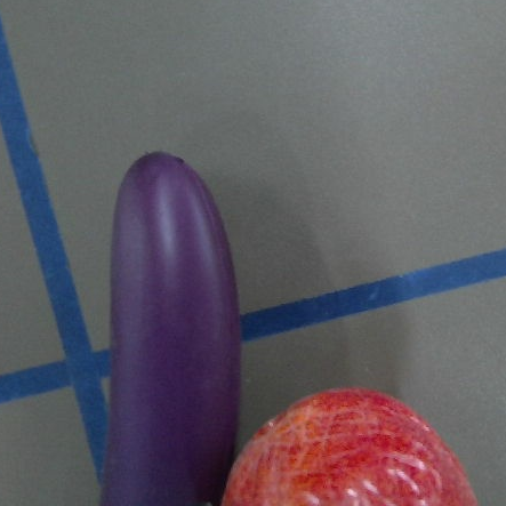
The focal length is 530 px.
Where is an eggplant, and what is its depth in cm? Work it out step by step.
Position in the image: (174, 311)
Endpoints: (111, 328), (240, 333)
Size in pixels = √((240 − 111)² + (333 − 328)²) = 129 px
Physical size ≈ 4.0 cm
Distance from the camera = focal length × physical size / size in pixels = 530 × 4.0 / 129 = 16.4 cm
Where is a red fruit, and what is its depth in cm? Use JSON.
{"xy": [350, 446], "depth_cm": 13.5}
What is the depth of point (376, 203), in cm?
19.3
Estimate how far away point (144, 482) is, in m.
0.15
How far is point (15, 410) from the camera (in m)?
0.19
